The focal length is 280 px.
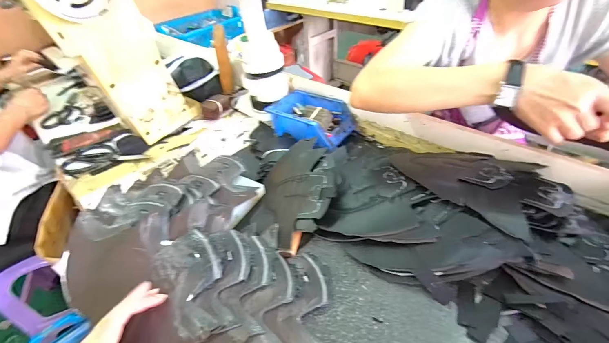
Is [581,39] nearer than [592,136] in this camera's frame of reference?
No

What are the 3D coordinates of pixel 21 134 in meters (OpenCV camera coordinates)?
(-0.838, -0.108, 0.843)

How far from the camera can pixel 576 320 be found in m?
0.321

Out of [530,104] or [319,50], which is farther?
[319,50]

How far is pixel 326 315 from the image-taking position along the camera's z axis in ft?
1.181

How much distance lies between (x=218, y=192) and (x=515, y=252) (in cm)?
44.7

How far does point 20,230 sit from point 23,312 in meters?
0.340

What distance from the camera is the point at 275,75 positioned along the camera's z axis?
0.727 m

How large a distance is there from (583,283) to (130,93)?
794 millimetres

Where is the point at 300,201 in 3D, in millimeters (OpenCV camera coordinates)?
(-7, 50, 470)

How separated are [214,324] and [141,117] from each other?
487 millimetres

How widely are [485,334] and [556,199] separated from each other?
0.198 m

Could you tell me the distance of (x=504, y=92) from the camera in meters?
0.365

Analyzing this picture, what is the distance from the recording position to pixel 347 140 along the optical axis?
0.651 metres

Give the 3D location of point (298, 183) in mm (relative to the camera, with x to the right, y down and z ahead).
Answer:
(-10, 20, 501)

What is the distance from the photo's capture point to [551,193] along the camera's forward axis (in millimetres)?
382

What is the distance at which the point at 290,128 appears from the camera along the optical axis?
0.637 metres

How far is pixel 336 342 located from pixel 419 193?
0.229 meters

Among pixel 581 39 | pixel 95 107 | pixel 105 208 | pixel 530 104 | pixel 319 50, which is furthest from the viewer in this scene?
pixel 319 50

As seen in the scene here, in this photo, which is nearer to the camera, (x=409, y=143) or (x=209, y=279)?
(x=209, y=279)

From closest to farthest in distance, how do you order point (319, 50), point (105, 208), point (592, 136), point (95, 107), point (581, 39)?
point (592, 136) → point (105, 208) → point (581, 39) → point (95, 107) → point (319, 50)

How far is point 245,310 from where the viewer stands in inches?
14.18

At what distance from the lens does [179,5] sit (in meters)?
1.623
